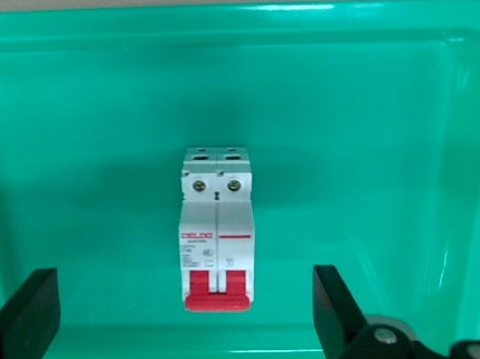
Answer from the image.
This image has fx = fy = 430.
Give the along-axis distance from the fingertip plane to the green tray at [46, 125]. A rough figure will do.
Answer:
10 cm.
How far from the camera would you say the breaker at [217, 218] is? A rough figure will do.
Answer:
21 cm.
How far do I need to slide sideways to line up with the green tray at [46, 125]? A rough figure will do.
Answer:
Left 9 cm.
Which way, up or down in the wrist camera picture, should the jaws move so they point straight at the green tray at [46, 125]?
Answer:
Up.
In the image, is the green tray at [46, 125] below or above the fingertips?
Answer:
Above.
